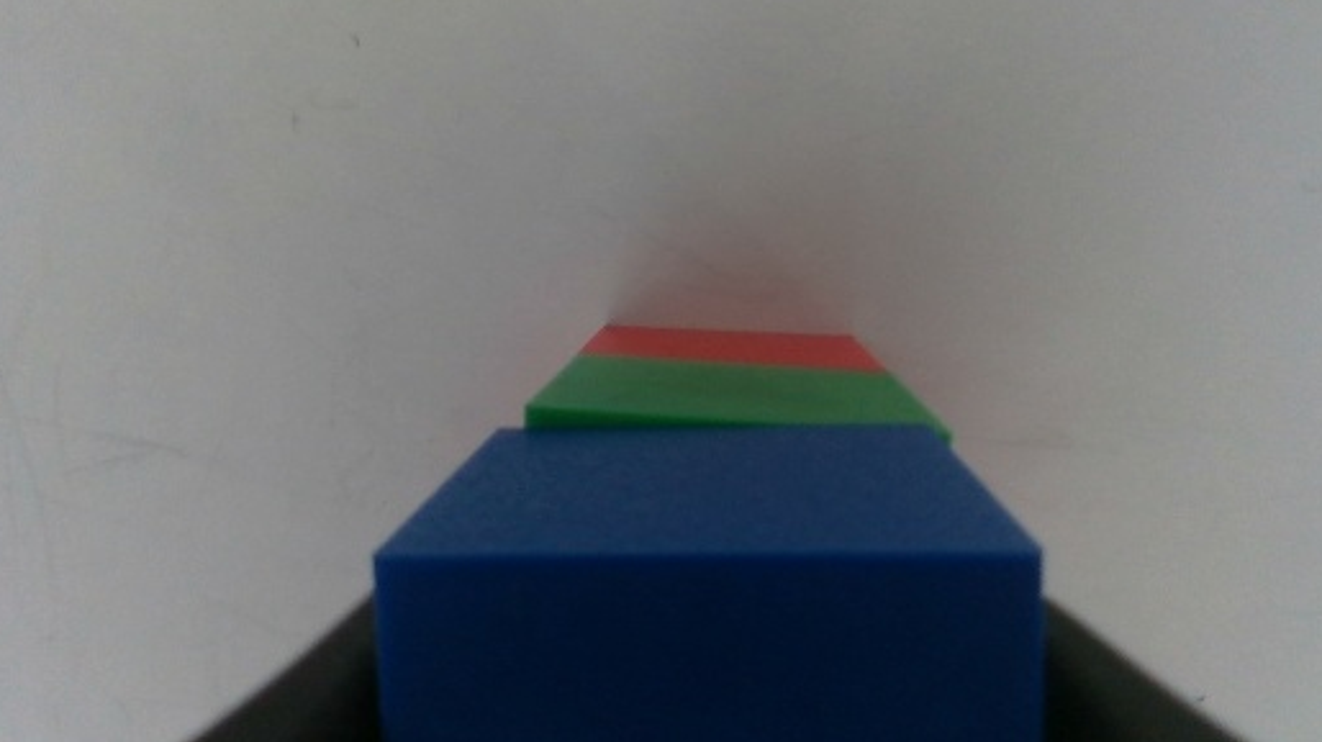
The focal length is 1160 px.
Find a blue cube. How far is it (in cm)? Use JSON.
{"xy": [702, 650], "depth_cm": 10.0}
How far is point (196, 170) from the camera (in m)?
0.23
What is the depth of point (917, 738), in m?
0.10
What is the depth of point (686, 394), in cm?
17.3
